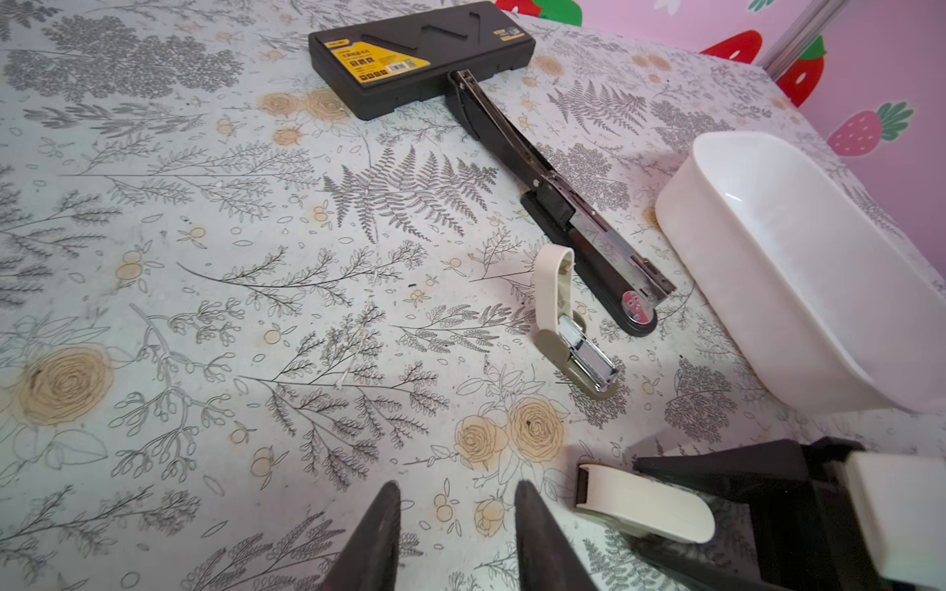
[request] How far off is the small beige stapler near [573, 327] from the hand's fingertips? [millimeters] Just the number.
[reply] 166
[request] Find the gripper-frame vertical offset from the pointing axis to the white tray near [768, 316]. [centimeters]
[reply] down 3.0
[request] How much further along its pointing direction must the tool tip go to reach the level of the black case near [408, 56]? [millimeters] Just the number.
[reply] 327
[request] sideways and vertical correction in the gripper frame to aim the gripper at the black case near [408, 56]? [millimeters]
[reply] left 44, then up 149
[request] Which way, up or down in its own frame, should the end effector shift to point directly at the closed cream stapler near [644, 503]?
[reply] down
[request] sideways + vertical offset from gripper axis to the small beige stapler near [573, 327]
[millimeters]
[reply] right 83, then down 28
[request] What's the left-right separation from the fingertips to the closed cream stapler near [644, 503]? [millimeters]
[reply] right 100
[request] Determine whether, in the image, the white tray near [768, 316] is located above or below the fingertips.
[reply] above
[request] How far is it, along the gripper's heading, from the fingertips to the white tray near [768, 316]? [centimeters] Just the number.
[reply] 16.0
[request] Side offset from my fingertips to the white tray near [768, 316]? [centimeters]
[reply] right 24.0
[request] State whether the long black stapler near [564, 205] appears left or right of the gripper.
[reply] right
